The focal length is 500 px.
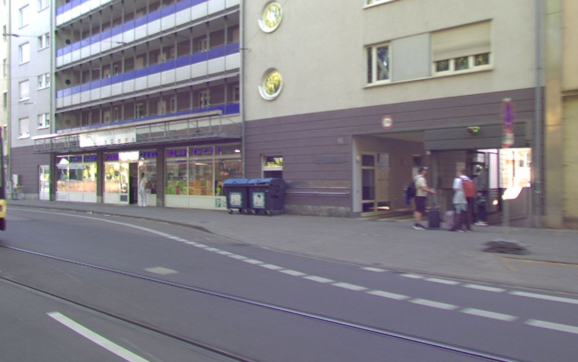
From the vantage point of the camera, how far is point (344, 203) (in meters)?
18.0

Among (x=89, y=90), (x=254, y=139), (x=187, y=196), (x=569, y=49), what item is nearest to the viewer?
(x=569, y=49)

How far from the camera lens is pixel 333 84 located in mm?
18281

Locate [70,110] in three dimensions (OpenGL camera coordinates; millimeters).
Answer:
(-14366, 4497, -32661)

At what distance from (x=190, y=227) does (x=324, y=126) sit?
612 centimetres

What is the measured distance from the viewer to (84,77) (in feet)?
115

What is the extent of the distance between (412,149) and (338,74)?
5.27m

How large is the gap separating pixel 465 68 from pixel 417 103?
178cm

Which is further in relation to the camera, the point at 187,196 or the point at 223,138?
the point at 187,196

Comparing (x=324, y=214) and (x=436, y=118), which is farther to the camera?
(x=324, y=214)

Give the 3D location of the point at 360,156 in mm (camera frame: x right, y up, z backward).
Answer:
(2591, 862, -18066)

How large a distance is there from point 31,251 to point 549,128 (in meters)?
13.2

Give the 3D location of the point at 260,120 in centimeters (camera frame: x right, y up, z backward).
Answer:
(-121, 248, -2084)

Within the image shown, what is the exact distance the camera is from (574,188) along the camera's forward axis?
43.1ft

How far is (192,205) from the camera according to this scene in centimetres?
2408

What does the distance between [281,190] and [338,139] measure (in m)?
3.07

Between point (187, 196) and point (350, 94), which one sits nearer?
point (350, 94)

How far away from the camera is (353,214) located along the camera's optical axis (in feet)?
58.5

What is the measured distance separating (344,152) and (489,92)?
540cm

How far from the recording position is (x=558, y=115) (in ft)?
43.8

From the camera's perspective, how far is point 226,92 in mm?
25072

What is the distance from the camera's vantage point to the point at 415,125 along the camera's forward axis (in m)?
16.1

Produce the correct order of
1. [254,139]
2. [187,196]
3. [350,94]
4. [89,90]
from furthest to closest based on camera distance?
1. [89,90]
2. [187,196]
3. [254,139]
4. [350,94]
